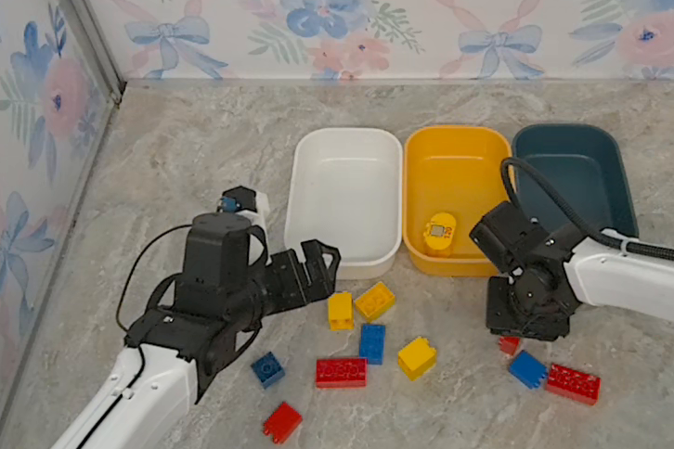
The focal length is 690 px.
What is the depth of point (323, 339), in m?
0.936
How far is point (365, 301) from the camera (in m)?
0.950
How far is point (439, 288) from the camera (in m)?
0.983
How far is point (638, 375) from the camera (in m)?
0.905
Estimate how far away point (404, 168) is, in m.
1.033
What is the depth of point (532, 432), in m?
0.858
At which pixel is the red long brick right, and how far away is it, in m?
(570, 382), 0.885 m
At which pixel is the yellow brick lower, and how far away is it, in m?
(419, 358), 0.892 m
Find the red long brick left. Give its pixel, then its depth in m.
(330, 373), 0.887 m
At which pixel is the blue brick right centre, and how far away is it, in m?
(526, 368), 0.903 m
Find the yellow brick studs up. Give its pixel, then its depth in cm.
(379, 300), 95.6 cm
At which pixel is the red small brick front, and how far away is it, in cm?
(283, 420), 86.2 cm
